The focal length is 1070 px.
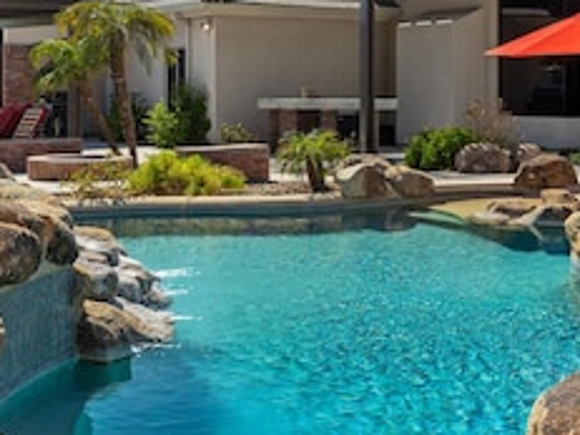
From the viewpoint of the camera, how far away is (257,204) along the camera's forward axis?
1424cm

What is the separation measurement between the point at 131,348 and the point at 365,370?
183 centimetres

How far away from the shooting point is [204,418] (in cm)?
659

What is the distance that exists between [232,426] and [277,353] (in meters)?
1.51

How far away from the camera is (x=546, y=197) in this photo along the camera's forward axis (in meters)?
13.3

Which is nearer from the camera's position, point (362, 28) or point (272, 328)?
point (272, 328)

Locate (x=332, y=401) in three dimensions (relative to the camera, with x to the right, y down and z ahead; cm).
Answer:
(27, 114, 685)

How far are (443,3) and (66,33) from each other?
7.92 metres

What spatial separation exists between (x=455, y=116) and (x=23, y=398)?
50.6ft

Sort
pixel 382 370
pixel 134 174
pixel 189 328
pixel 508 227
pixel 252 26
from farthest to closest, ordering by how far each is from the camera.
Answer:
pixel 252 26 → pixel 134 174 → pixel 508 227 → pixel 189 328 → pixel 382 370

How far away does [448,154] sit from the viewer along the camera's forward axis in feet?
59.2

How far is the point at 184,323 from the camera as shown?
8.93m

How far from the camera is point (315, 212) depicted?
47.2 ft

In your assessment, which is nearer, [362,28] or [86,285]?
[86,285]

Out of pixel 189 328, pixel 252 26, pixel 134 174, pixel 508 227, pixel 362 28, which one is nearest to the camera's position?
pixel 189 328

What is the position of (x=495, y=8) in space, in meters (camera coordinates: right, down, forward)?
(4.10, -4.14, 20.86)

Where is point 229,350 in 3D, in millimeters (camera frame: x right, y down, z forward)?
(-437, 965, 8044)

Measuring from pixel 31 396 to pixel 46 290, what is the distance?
2.81 feet

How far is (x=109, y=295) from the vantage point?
886cm

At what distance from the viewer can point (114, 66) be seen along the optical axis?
715 inches

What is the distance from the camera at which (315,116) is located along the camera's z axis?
22043 millimetres

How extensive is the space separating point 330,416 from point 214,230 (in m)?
7.14
